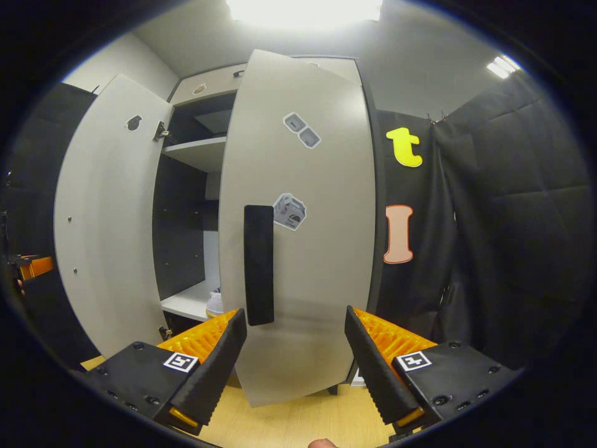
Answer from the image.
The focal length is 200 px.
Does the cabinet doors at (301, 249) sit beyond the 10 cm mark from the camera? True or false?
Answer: true
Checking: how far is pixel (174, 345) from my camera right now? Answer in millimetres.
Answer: Pixel (174, 345) appears at a camera distance of 74 mm.
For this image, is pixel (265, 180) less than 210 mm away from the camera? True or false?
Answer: false
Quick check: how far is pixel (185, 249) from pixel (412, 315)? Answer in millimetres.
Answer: A straight line from pixel (185, 249) to pixel (412, 315) would be 1117 mm long.
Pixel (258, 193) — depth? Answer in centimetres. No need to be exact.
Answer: Pixel (258, 193) is at a depth of 27 cm.
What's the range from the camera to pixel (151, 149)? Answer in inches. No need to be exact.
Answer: In camera coordinates, pixel (151, 149) has a depth of 13 in.
